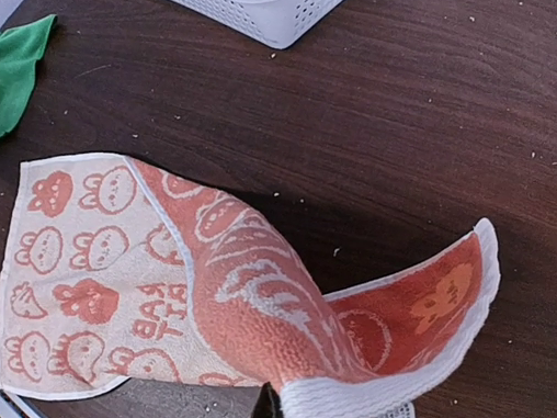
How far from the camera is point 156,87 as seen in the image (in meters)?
0.364

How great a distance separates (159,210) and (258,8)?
0.615 ft

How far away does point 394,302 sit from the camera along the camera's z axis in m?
0.246

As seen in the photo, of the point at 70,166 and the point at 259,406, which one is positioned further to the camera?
the point at 70,166

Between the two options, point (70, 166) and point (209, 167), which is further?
point (70, 166)

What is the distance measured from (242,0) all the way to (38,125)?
1.007ft

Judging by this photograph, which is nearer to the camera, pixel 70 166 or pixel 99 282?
pixel 99 282

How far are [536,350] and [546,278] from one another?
0.057 meters

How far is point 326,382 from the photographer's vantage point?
88 millimetres

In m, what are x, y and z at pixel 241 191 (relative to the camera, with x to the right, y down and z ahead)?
(-0.030, -0.014, 0.306)

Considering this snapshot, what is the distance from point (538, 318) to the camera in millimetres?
228

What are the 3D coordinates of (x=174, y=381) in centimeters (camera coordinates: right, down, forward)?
(-8.0, 13.2, 25.8)

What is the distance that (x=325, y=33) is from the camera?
1.153 ft

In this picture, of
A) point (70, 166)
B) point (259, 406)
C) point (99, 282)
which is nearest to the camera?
point (259, 406)

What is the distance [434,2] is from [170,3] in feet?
1.063

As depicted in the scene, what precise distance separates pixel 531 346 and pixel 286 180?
237 millimetres

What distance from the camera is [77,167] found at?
34.6 centimetres

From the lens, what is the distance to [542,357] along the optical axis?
217 millimetres

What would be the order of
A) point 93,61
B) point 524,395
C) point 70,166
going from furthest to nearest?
point 93,61
point 70,166
point 524,395

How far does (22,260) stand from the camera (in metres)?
0.322

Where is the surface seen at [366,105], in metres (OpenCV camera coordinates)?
(0.078, -0.091, 0.314)

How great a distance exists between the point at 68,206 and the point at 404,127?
12.81 inches

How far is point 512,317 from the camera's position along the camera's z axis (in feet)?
0.765
